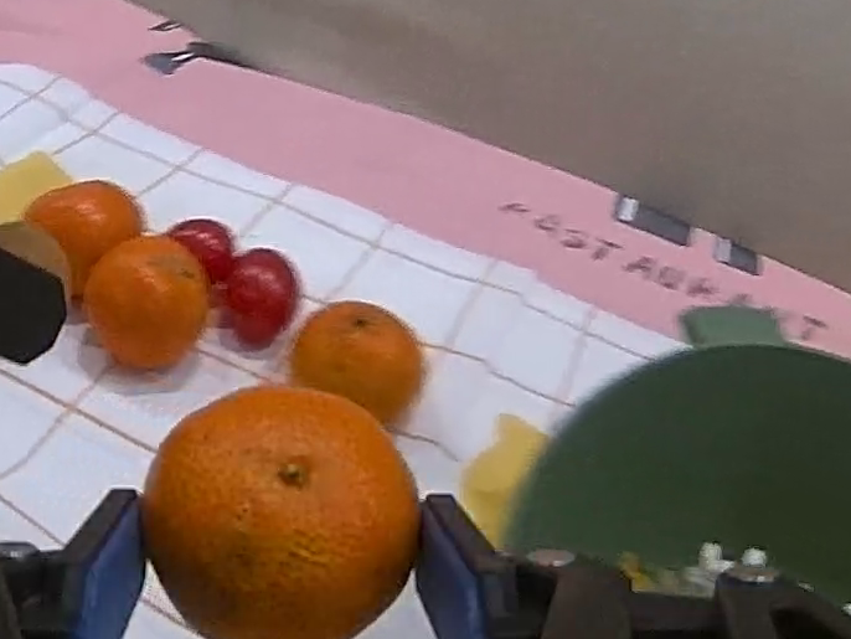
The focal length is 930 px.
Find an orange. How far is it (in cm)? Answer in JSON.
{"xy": [280, 519], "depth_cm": 12.6}
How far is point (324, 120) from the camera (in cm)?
47.9
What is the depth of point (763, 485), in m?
0.262
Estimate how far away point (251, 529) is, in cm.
12.6
